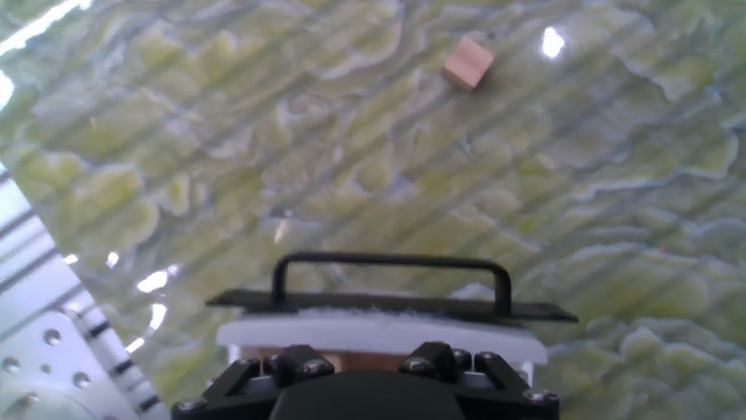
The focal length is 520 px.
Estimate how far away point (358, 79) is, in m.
0.452
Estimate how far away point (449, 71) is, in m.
0.425
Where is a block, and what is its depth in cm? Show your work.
Position in the image: (467, 64)
Opposite edges: (454, 83), (480, 46)
Apparent span = √((480 - 454)² + (83 - 46)²) = 45 px
Physical span ≈ 3.5 cm
Depth = focal length · physical span / apparent span = 520 · 3.5 / 45 = 40.4 cm
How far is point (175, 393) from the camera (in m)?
0.469
